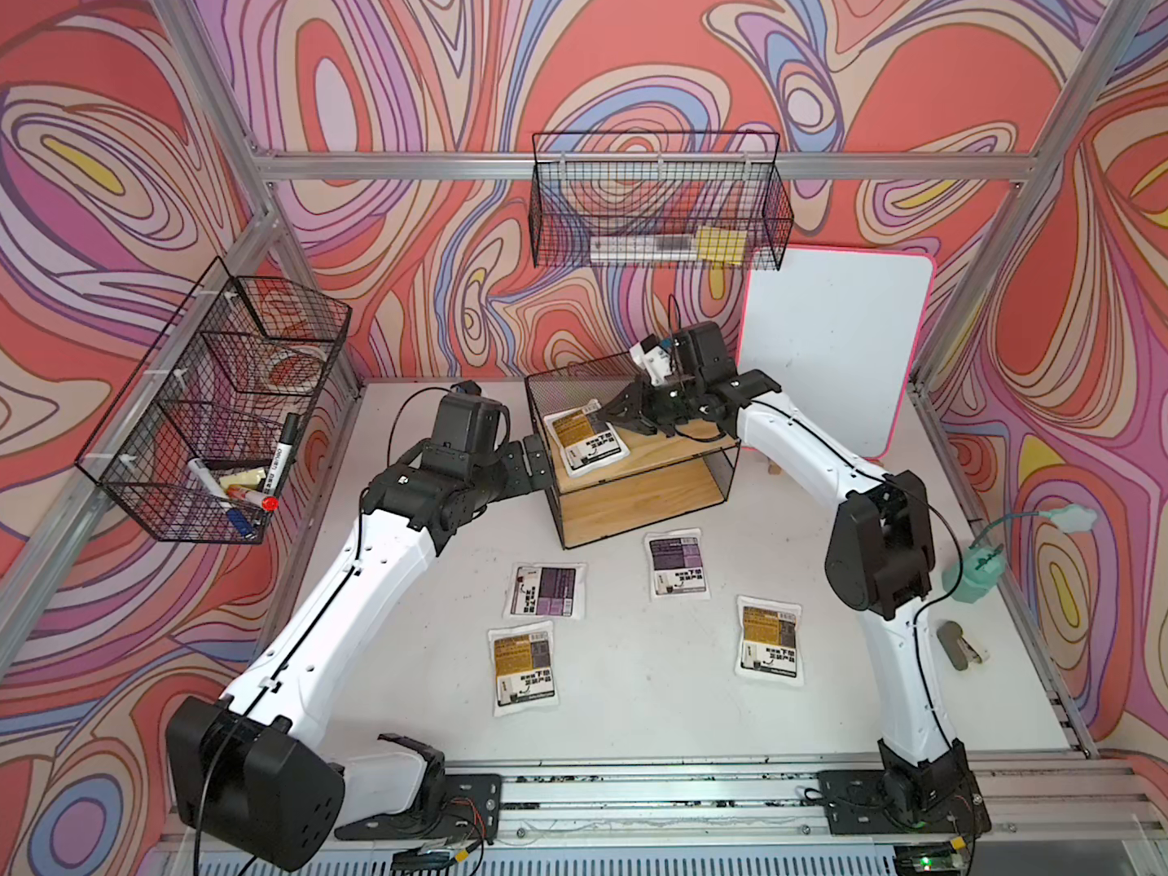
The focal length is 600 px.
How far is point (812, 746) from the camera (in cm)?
79.8
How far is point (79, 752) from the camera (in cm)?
62.5
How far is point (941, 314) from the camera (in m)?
1.154
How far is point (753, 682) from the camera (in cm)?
84.7
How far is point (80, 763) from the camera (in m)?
0.624
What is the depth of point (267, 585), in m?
0.975
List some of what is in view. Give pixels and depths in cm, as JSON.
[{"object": "white eraser in basket", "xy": [649, 246], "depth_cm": 82.9}, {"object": "metal base rail", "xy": [571, 827], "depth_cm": 74.0}, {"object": "yellow sponge in basket", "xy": [734, 244], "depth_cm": 92.6}]
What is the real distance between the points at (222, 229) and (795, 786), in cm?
110.7
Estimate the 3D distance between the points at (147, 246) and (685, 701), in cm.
90.2
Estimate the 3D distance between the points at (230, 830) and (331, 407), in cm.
90.0
